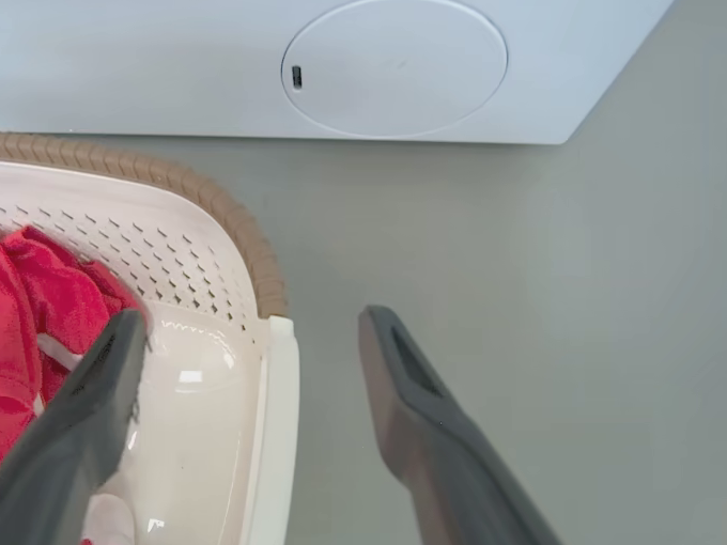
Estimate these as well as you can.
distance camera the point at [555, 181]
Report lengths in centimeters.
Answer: Approximately 36cm.
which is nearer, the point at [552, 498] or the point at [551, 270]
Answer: The point at [552, 498] is nearer the lens.
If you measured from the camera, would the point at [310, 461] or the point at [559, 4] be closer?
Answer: It looks like the point at [559, 4] is nearer.
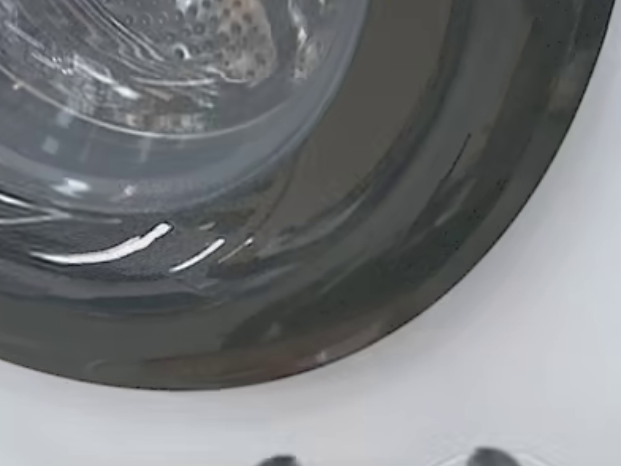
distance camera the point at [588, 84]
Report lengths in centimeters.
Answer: Approximately 36cm.
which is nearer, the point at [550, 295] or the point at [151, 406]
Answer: The point at [550, 295] is nearer the lens.
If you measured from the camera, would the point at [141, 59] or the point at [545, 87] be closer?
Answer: It looks like the point at [545, 87] is nearer.
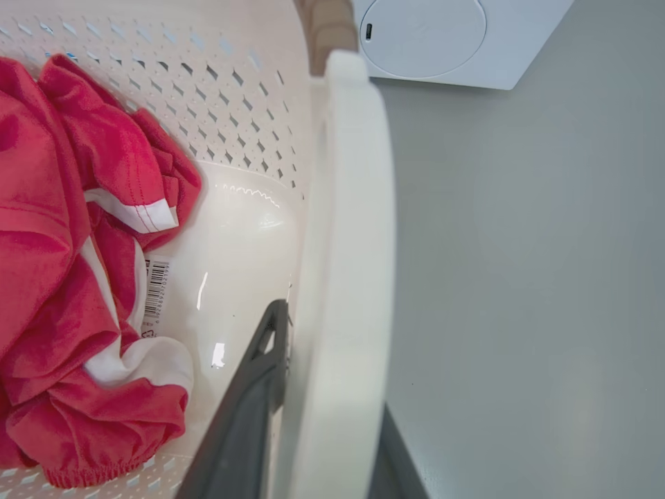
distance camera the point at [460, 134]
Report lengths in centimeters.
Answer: Approximately 22cm.
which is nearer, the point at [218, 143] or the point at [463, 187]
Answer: The point at [218, 143] is nearer the lens.
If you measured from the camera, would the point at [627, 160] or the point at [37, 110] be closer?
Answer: It looks like the point at [37, 110] is nearer.
